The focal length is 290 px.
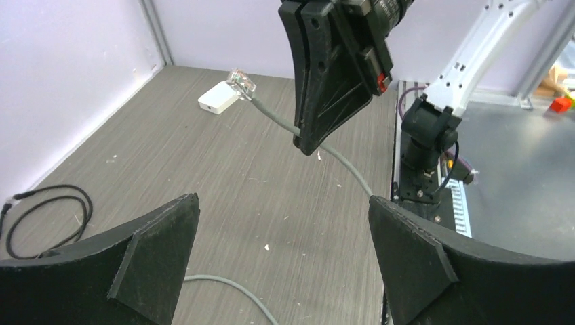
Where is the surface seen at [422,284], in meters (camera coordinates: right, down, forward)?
(0.041, 0.037, 0.089)

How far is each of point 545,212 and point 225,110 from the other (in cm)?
69.4

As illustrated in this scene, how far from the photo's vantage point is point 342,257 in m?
0.47

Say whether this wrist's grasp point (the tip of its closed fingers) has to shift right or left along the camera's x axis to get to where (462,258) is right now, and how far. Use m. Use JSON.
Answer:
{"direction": "right", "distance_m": 0.044}

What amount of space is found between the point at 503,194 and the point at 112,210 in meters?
0.73

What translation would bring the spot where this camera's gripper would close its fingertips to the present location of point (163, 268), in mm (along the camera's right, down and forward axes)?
(-42, 20, -44)

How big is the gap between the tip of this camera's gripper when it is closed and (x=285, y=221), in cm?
38.0

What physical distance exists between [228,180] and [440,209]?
1.317 ft

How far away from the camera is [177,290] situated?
0.394 feet

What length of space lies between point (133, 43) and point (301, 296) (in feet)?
2.62

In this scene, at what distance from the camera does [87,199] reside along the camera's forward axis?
57.1cm

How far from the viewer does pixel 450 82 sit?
0.46 meters

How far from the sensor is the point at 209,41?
86.2 cm

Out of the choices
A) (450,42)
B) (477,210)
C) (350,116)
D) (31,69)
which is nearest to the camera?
(350,116)

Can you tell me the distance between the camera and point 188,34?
86.7 cm

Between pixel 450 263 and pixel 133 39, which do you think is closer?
pixel 450 263

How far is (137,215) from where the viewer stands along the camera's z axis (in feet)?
1.78

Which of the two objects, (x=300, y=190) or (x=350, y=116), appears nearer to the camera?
(x=350, y=116)

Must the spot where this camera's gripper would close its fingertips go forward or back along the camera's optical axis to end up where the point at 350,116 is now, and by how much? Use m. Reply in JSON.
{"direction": "forward", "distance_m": 0.117}

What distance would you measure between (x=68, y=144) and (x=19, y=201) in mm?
158

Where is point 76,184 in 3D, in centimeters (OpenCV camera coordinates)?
(-43.4, 4.1, 60.0)

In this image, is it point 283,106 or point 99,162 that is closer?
point 99,162

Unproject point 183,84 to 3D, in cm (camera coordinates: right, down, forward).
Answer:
(-29.9, -23.0, 84.3)

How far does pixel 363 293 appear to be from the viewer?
431 mm

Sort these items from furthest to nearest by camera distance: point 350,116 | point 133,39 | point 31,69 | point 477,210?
point 133,39 → point 31,69 → point 477,210 → point 350,116

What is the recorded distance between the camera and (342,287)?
439 mm

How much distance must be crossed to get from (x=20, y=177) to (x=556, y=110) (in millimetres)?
1198
